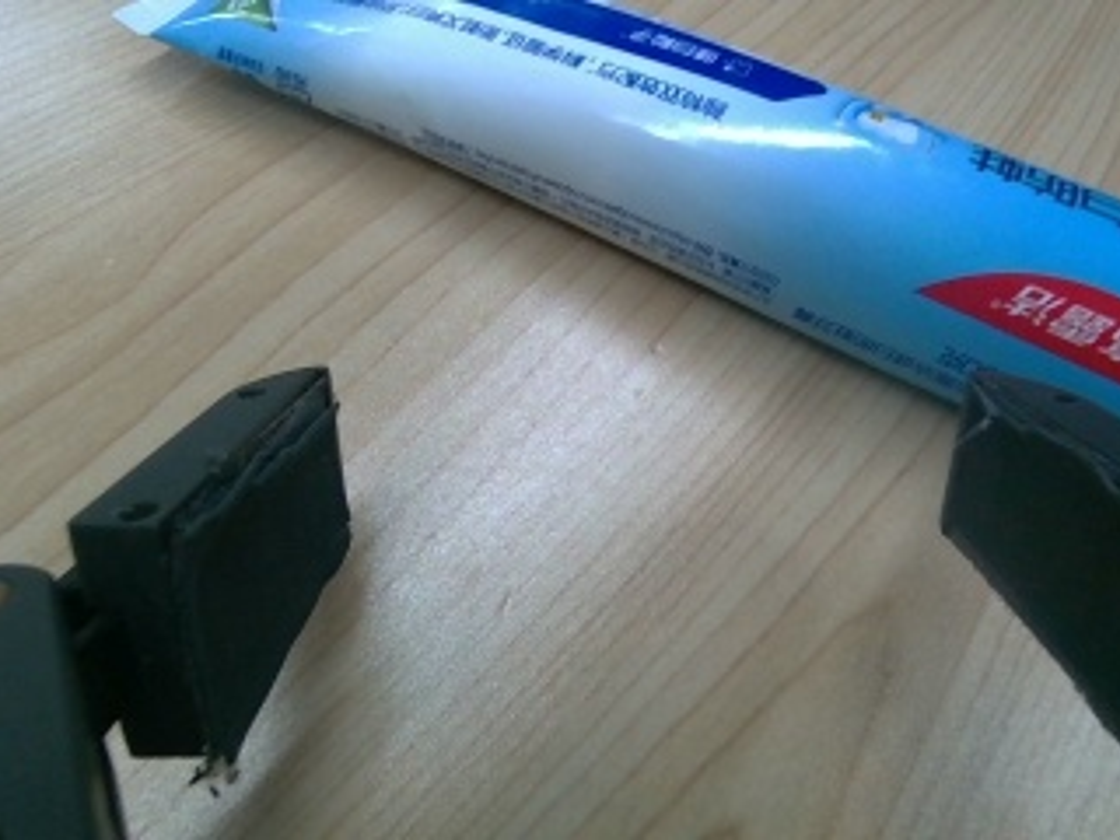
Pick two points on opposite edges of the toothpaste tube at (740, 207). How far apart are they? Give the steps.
Physical size ≈ 3.5 cm
Edges: (710, 285), (794, 73)
Size in pixels = √((794 − 710)² + (285 − 73)²) = 228 px
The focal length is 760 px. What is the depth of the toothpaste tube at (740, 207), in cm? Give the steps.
Distance from the camera = focal length × physical size / size in pixels = 760 × 3.5 / 228 = 11.7 cm
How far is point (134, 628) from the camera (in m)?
0.06
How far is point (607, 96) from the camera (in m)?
0.12
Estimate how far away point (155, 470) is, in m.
0.07
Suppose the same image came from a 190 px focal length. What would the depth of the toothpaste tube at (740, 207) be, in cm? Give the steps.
Distance from the camera = focal length × physical size / size in pixels = 190 × 3.5 / 228 = 2.9 cm
